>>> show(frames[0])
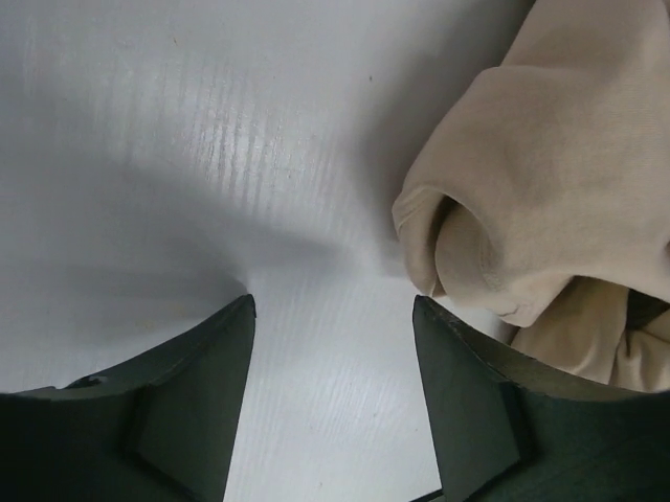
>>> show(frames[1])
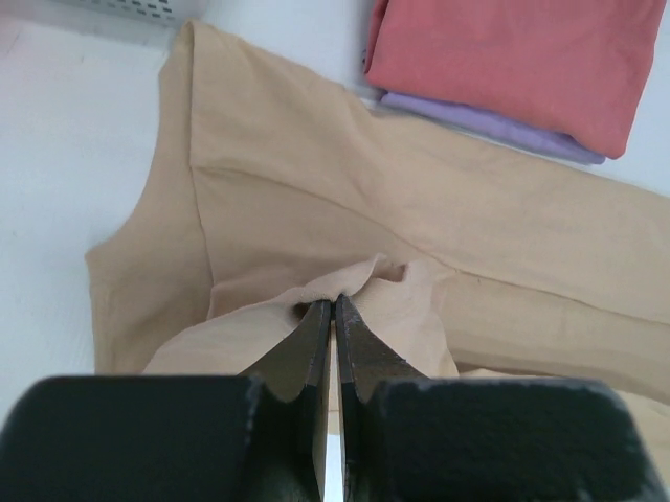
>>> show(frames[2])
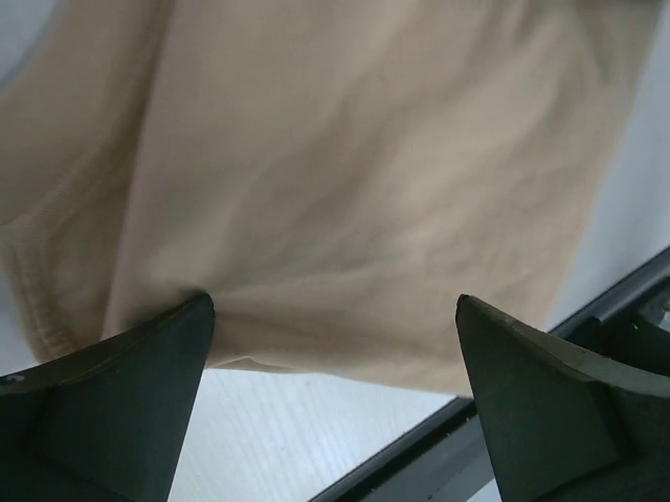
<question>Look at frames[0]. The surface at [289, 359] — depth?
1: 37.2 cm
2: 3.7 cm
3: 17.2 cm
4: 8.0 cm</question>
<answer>3</answer>
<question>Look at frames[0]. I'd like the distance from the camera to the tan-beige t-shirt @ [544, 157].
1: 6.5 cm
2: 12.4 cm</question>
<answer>2</answer>
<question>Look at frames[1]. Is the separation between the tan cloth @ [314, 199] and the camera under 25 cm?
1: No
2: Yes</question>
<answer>1</answer>
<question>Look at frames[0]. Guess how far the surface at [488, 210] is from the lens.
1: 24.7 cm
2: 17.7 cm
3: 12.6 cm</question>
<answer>3</answer>
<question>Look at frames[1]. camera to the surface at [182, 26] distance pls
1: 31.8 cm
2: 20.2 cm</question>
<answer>1</answer>
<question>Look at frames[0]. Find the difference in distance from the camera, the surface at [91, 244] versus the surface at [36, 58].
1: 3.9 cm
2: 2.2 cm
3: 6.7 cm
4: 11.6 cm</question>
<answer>2</answer>
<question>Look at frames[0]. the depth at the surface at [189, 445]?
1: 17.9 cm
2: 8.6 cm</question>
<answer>2</answer>
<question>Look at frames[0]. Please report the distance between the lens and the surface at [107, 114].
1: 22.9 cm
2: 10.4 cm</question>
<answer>2</answer>
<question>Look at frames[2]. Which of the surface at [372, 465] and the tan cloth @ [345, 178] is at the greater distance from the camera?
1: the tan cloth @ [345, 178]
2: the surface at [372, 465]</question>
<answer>2</answer>
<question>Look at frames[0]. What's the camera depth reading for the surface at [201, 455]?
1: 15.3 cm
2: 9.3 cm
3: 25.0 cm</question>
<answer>2</answer>
